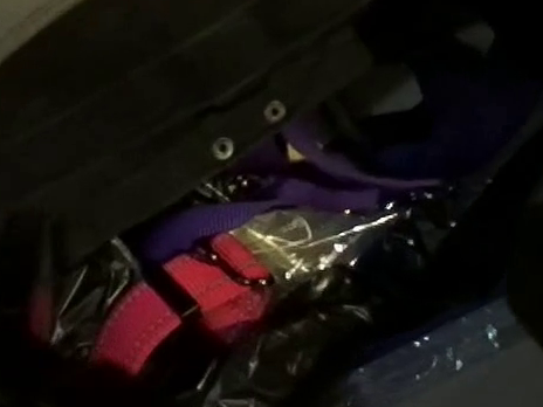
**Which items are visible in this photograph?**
The photograph shows a red strap, purple straps, shiny clear plastic, and a dark piece with two metal rivets or eyelets.

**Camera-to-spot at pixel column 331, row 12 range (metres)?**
0.285

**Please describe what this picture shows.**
The picture is a dim, blurry close-up of red and purple woven straps lying among crinkled, shiny plastic, beside a dark piece with two round metal fittings.

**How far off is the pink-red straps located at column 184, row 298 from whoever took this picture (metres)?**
0.342

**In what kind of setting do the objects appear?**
They appear in a dark, cluttered space, lying on and among crinkled plastic.

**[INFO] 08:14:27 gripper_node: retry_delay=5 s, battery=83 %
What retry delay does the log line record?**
The log line records a retry delay of 5 s.

